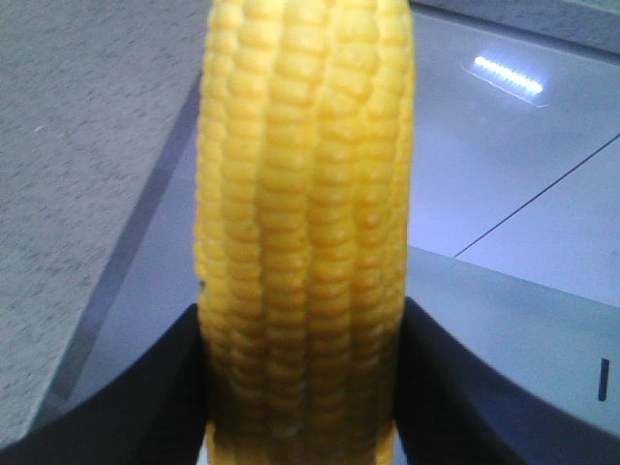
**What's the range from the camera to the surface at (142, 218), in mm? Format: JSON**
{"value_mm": 315}

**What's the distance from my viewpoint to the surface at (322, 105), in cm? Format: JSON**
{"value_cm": 8.4}

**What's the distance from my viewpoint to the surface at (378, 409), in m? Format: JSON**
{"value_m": 0.072}

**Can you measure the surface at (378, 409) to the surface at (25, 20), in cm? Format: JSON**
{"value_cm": 41.0}

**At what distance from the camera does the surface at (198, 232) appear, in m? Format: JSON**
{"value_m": 0.093}

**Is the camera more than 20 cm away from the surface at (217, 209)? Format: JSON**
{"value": false}

